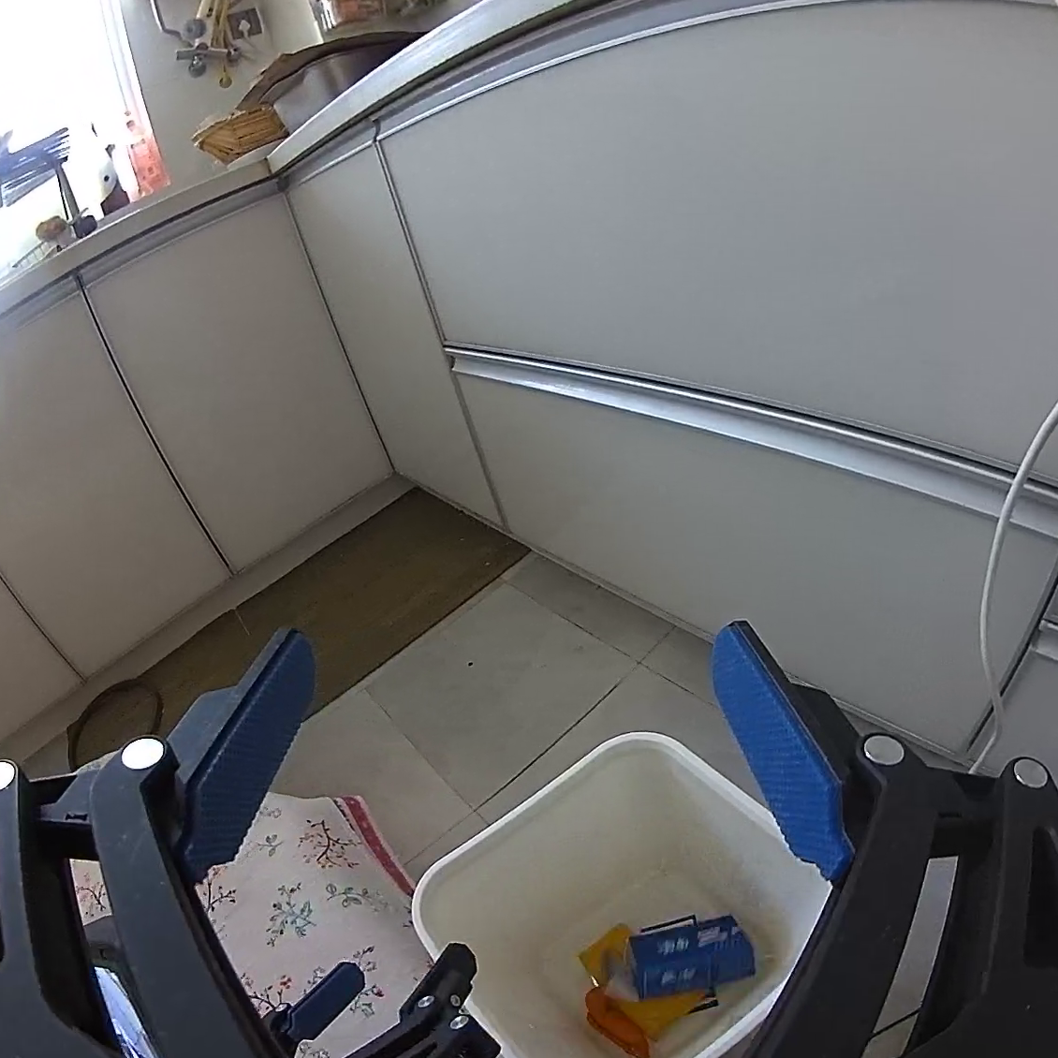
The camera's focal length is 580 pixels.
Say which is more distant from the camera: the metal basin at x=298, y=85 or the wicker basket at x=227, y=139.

the wicker basket

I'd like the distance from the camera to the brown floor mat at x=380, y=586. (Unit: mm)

1030 millimetres

